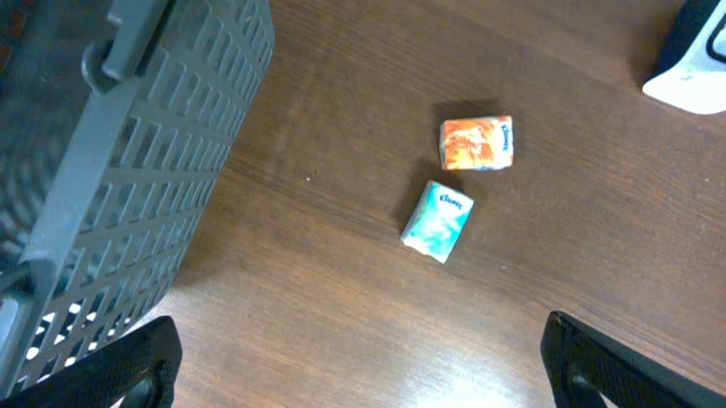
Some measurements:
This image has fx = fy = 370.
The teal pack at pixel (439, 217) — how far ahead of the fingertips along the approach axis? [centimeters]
27.6 centimeters.

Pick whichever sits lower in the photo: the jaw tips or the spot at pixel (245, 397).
The spot at pixel (245, 397).

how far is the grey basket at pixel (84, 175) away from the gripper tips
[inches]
6.1 inches.

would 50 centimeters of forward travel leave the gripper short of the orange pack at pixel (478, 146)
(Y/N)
N.

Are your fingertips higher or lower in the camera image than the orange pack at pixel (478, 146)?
Lower.

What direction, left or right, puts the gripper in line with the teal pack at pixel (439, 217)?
Right.

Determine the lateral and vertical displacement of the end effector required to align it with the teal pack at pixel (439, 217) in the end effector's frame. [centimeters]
Right by 8.0 centimeters; down by 11.2 centimeters.

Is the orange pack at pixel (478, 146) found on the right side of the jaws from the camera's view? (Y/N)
Y.

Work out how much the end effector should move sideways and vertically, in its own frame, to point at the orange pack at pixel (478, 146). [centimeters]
Right by 12.2 centimeters; down by 4.5 centimeters.

